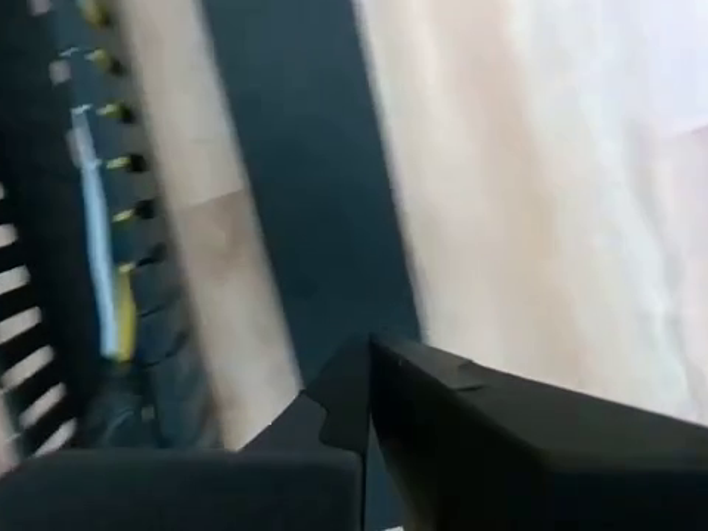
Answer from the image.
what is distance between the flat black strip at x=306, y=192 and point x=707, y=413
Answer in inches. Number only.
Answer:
7.5
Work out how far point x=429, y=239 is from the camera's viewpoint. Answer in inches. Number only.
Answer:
7.1
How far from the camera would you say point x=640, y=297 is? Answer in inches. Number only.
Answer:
7.7
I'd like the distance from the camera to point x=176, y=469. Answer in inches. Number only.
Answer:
1.3
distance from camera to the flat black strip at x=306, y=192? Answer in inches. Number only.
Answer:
6.8
